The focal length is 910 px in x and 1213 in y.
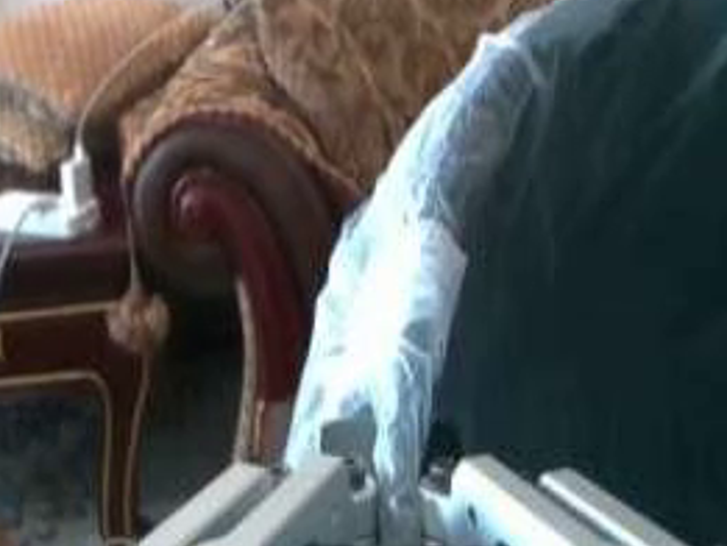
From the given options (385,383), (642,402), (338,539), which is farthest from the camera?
(642,402)

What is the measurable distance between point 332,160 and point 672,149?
129.4cm

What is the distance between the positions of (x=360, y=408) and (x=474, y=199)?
49 millimetres

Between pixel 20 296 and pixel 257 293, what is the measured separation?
0.415m

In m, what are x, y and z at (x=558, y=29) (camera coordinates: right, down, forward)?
(0.049, -0.047, 0.228)

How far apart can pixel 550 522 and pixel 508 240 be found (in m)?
0.098

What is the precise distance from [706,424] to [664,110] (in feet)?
0.293

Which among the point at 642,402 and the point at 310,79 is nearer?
the point at 642,402

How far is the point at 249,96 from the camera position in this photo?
58.06 inches

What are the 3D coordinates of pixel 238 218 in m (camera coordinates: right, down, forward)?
(-0.200, -0.068, 1.424)

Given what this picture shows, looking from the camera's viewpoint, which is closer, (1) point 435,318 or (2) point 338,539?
(2) point 338,539

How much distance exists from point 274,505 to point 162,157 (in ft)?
4.247

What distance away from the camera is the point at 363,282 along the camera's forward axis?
22.0cm

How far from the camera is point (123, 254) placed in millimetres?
1500

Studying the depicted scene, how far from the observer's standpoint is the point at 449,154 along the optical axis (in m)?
0.208

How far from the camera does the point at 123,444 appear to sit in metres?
1.595

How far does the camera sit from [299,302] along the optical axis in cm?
145.7

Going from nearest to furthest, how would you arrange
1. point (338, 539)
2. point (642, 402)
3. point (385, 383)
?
point (338, 539) → point (385, 383) → point (642, 402)

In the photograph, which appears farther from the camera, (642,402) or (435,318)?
(642,402)

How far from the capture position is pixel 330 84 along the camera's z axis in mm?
1527

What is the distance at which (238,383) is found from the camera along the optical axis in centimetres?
159.4

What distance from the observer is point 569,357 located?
0.896 feet

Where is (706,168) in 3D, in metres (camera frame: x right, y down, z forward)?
(0.101, -0.024, 0.268)
